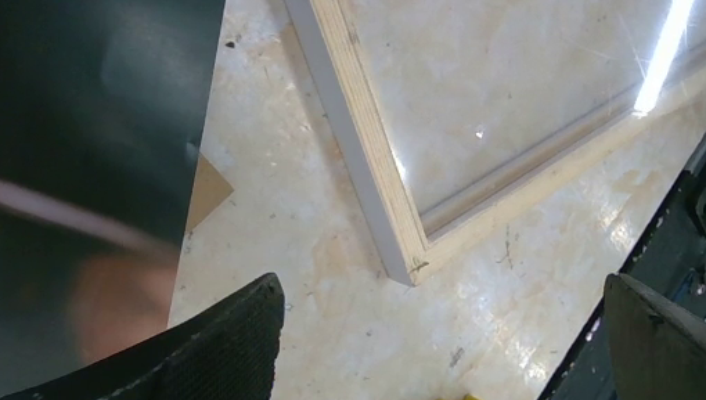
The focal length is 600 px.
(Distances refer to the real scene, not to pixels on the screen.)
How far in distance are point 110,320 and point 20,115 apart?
0.074 meters

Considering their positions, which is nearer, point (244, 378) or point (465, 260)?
point (244, 378)

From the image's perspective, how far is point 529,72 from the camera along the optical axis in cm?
31.7

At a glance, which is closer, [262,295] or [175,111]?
[262,295]

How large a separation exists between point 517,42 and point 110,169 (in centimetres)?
20.5

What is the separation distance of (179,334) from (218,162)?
14.1 cm

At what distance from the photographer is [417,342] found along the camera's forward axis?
0.302 m

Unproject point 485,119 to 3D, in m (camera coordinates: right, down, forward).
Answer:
(0.069, -0.042, 0.305)

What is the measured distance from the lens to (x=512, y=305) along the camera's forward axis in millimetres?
333

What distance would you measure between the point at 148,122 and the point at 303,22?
0.071 m

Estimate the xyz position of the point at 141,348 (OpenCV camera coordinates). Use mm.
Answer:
(-34, 25, 104)

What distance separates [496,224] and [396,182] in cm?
6.6

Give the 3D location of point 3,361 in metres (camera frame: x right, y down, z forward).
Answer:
(-0.112, 0.053, 0.212)

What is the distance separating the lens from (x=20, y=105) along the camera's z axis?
0.205 metres

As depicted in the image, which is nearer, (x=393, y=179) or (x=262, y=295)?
(x=262, y=295)

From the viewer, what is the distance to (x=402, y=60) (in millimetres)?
277

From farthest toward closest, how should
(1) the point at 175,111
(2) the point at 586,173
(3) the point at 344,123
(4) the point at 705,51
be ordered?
(4) the point at 705,51
(2) the point at 586,173
(3) the point at 344,123
(1) the point at 175,111

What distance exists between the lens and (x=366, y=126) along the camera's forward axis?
0.250m

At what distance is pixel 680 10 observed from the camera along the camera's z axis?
0.381 metres

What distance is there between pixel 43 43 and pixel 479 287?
22.3 centimetres

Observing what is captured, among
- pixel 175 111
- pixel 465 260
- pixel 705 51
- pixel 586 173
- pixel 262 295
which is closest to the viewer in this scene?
pixel 262 295

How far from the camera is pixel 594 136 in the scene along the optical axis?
32.9 cm

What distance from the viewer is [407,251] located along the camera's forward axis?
26.7 cm
